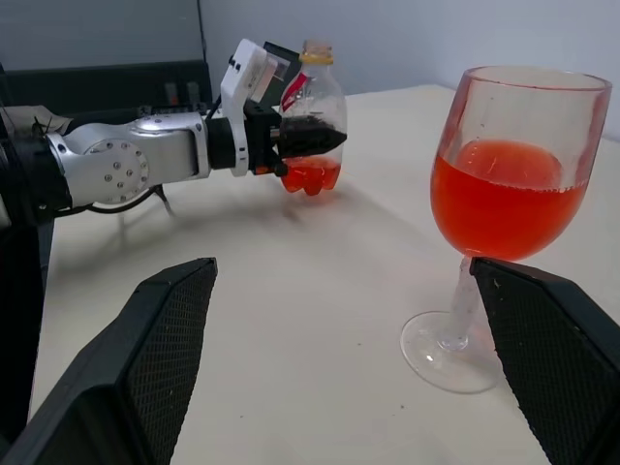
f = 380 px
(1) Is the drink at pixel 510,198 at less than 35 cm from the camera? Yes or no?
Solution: yes
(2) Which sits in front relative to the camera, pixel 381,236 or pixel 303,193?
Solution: pixel 381,236
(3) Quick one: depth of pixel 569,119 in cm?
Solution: about 14.5 cm
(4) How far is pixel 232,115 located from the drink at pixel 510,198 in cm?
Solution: about 24.4 cm
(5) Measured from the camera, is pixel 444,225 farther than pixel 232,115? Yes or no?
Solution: no
